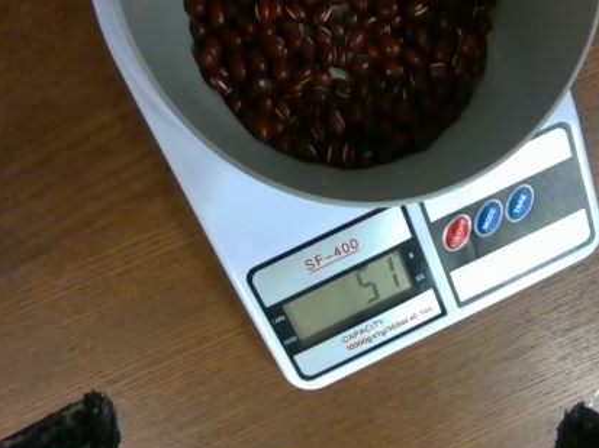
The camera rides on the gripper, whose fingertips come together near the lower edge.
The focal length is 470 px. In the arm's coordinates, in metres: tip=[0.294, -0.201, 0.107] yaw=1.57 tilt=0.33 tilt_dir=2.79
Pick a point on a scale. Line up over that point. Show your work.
Scale: pixel (356, 277)
Where the gripper would land: (315, 309)
Gap right in the picture ≈ 0.016 m
Gap up in the picture ≈ 0.013 m
Picture right, in the arm's axes = (cos(yaw), sin(yaw)) = (cos(1.57), sin(1.57)) = (0.001, 1.000)
Picture up, in the arm's axes = (-sin(yaw), cos(yaw)) = (-1.000, 0.001)
Move = gap right · picture right + gap up · picture up = 0.016 · (0.001, 1.000) + 0.013 · (-1.000, 0.001) = (-0.013, 0.016) m
Target = tip + move = (0.294, -0.201) + (-0.013, 0.016) = (0.281, -0.185) m
Length of the move = √((-0.013)² + 0.016²) = 0.021 m
Already lined up (within 0.02 m)? 0.021 ≥ 0.02, so no
